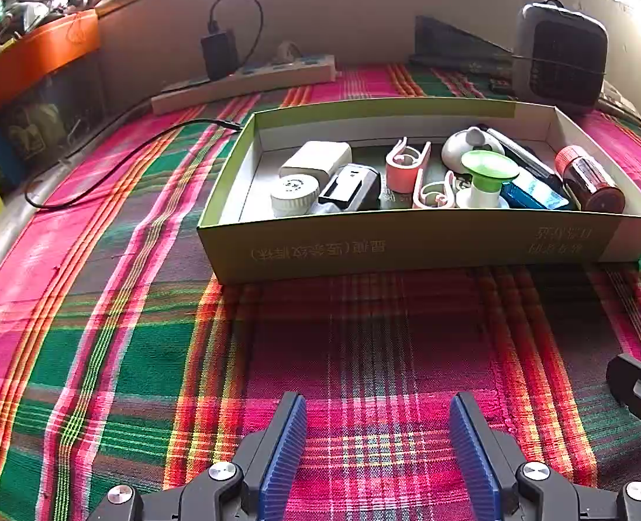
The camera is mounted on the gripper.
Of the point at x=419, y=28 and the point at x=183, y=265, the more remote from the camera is the point at x=419, y=28.
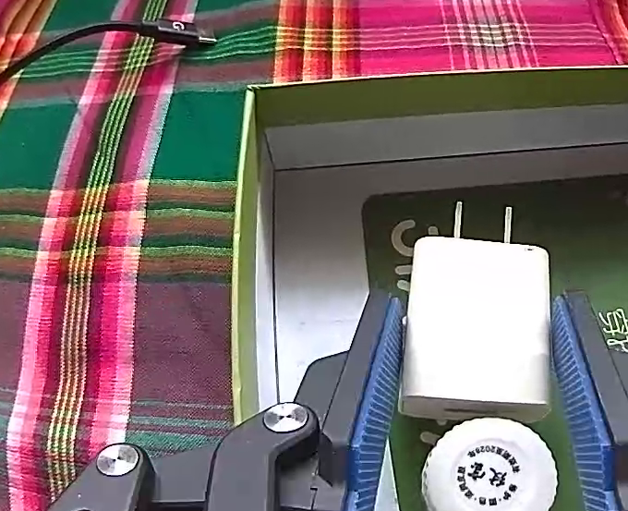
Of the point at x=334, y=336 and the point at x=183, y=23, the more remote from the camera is the point at x=183, y=23.
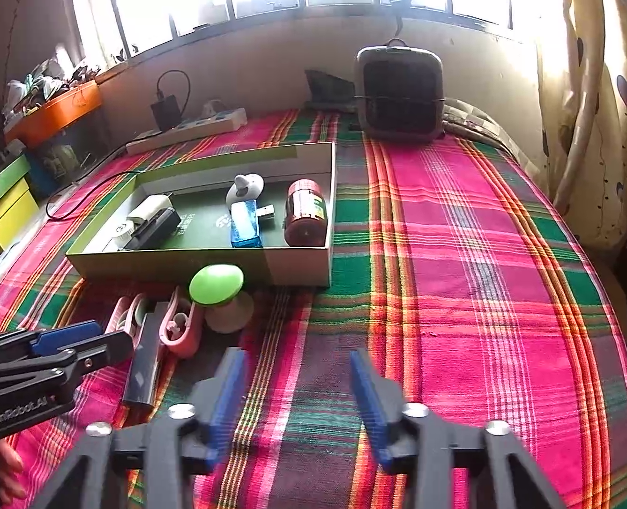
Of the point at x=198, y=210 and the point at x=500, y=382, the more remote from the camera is the point at x=198, y=210.
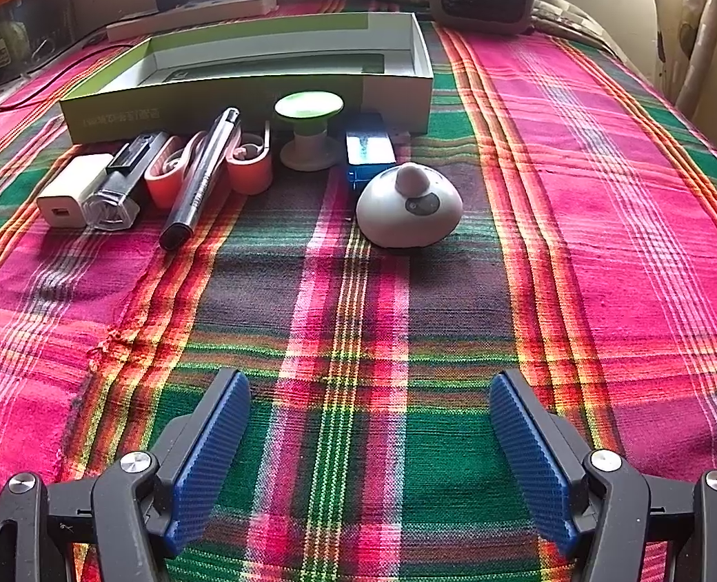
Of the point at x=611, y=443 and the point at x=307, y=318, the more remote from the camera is the point at x=307, y=318.
